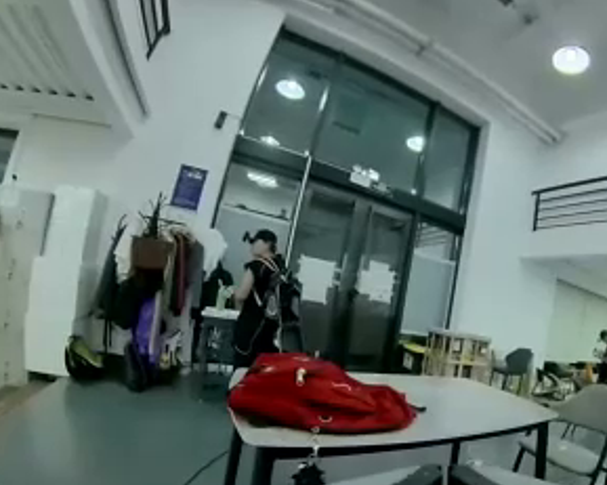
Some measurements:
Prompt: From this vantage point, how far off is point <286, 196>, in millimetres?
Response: 4120

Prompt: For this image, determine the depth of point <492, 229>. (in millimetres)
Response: 4323

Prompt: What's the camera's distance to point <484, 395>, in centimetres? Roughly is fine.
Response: 103

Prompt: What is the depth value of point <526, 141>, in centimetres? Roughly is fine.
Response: 473

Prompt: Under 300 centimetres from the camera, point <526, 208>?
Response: nope

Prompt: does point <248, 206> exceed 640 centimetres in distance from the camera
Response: nope

